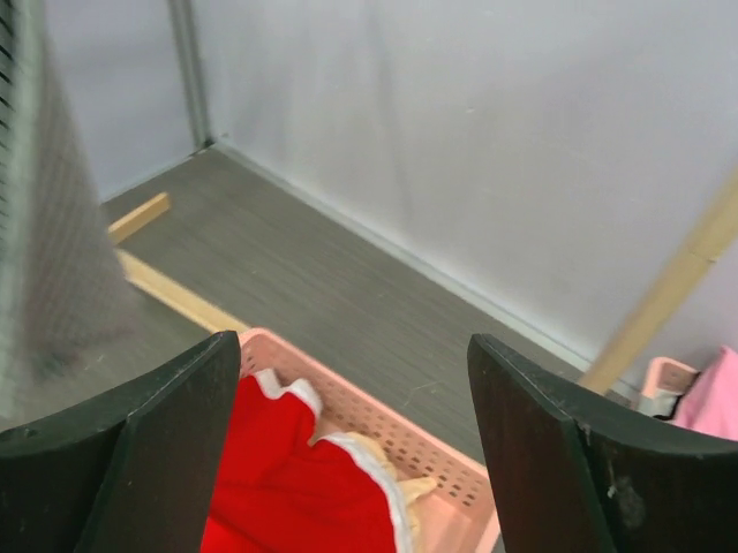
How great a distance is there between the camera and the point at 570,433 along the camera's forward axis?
78mm

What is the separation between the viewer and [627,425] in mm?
78

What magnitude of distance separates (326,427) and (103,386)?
254 millimetres

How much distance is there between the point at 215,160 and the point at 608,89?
617 millimetres

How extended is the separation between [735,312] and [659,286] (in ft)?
1.055

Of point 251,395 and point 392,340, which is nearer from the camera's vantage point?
point 251,395

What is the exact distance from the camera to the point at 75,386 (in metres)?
0.540

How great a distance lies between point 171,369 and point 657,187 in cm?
49.8

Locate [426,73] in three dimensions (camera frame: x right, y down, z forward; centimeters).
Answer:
(6.4, -23.0, 56.7)

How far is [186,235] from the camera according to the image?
2.349ft

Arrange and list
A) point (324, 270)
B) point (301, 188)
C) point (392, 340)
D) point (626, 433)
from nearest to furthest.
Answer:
point (626, 433)
point (392, 340)
point (324, 270)
point (301, 188)

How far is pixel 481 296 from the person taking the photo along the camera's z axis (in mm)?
686

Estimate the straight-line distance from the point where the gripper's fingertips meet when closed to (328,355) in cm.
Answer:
45.8

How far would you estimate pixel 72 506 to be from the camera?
63 mm

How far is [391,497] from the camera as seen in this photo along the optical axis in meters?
0.427

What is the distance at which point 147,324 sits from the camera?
604 millimetres

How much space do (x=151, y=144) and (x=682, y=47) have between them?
76.4 centimetres

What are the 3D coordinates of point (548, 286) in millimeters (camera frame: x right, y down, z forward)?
(221, 12, 617)

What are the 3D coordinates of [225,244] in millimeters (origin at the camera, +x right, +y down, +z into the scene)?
(-205, -45, 711)

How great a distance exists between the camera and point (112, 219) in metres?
0.724

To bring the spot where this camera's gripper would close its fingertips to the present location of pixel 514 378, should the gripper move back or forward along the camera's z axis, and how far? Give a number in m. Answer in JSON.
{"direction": "back", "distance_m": 0.043}

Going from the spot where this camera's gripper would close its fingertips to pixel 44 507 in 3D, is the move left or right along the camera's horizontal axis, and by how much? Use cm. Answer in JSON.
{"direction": "left", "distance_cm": 3.3}

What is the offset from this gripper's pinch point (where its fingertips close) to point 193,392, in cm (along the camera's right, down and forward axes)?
(-3.3, 0.5, -4.2)

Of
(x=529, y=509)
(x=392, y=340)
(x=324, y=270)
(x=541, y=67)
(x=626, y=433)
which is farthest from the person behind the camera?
(x=324, y=270)

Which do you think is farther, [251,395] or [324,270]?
[324,270]

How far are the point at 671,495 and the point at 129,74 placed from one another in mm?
865

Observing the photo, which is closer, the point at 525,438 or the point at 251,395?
the point at 525,438
